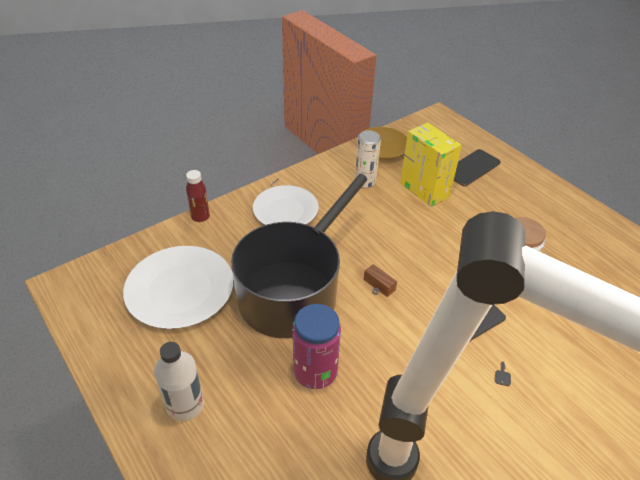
Camera-to-box at x=429, y=163 range?
Answer:
1.281 meters or so.
Does the plate at x=285, y=205 or pixel x=364, y=106 sit farther from the camera?
Answer:
Pixel x=364, y=106.
Which of the bottle at x=197, y=197 and pixel x=617, y=373 is at the greater distance from the camera?
Answer:
The bottle at x=197, y=197 lies farther out.
What's the z-distance of pixel x=531, y=269 from the camera?
Answer:
Its depth is about 0.536 meters.
Find the distance between pixel x=266, y=332 and the camera.
Answer:
About 1.069 meters.
how far is the plate at x=285, y=205 from the bottle at x=197, y=197 in real life
Answer:
Looks like 0.206 meters.
What's the range from the camera to pixel x=86, y=79?
Answer:
Roughly 3.503 meters.
I want to know how far pixel x=290, y=295 is from the camera.
Answer:
Depth: 1.141 meters.
